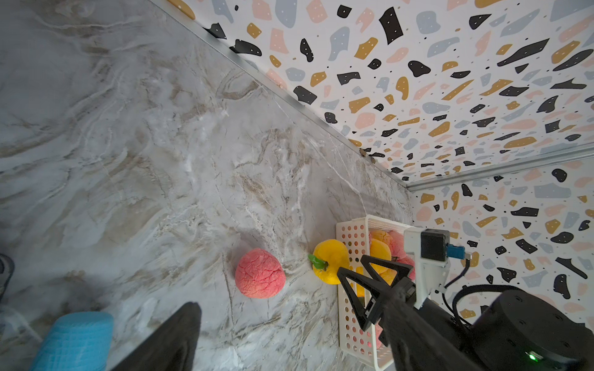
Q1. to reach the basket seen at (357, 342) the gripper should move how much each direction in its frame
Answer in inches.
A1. right: 4.6, down: 12.1 and forward: 6.3

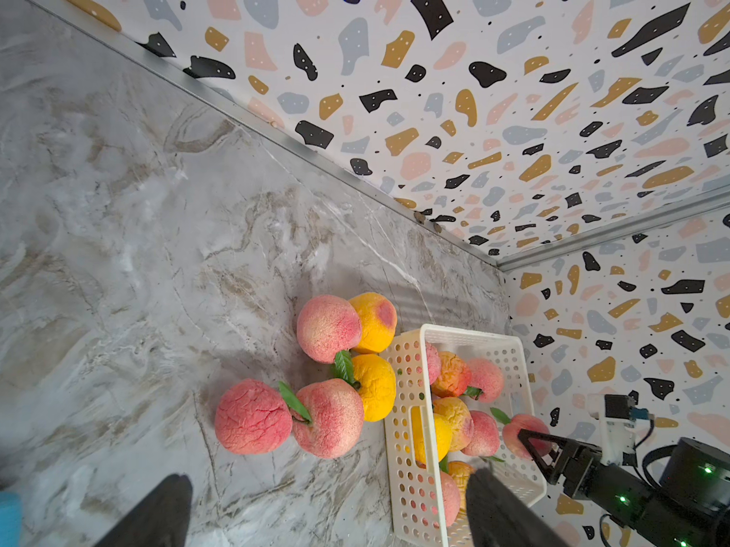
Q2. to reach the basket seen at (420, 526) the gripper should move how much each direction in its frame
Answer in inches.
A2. right: 4.2, down: 11.9 and forward: 6.6

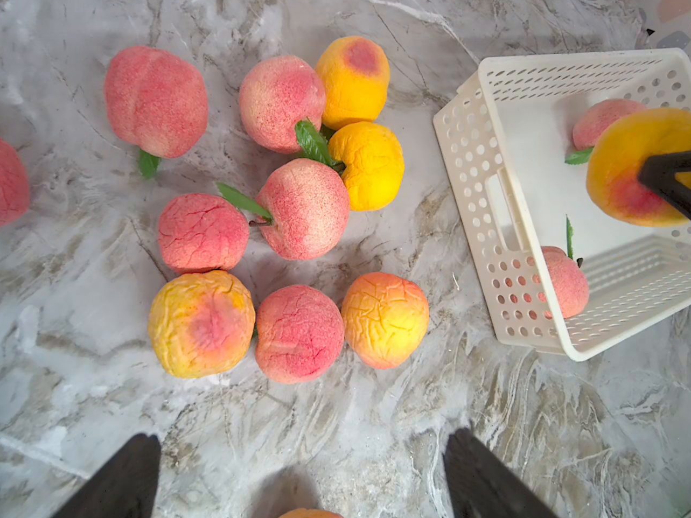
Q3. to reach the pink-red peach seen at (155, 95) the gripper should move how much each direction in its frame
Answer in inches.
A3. left: 3.8, up: 2.4 and forward: 7.6

